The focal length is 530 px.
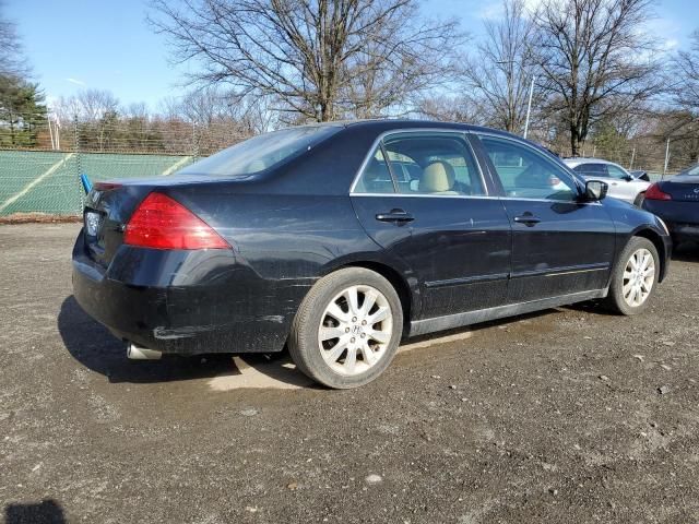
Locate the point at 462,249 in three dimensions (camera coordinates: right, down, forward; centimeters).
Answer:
(73, -8, 341)

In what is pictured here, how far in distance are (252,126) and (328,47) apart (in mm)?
8921

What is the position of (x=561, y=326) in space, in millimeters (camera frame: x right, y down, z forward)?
(1763, 539, 4398)

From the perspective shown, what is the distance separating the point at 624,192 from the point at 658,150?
25.2 metres

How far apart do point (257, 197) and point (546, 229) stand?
2.25 metres

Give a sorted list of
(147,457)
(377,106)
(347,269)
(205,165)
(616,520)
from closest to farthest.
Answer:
(616,520) → (147,457) → (347,269) → (205,165) → (377,106)

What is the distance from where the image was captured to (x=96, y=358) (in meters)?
3.55

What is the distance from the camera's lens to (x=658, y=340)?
13.4 feet

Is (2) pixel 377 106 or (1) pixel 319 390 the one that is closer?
(1) pixel 319 390

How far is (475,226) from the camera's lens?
347 cm

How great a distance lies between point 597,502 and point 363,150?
2127 millimetres

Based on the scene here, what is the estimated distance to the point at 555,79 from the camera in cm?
2853

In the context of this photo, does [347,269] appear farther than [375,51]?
No

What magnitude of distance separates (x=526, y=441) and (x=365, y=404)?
2.81 feet

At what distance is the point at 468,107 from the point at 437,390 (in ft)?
100

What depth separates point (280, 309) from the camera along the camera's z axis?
110 inches

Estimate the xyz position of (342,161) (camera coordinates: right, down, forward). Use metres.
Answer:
(-0.04, -0.58, 3.05)

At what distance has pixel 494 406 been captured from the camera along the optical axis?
115 inches

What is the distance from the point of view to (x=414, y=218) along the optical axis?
126 inches

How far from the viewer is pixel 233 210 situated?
2641 millimetres

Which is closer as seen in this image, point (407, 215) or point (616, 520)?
point (616, 520)

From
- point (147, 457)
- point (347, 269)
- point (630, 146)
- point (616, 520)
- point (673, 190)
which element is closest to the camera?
point (616, 520)

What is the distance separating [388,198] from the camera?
315cm
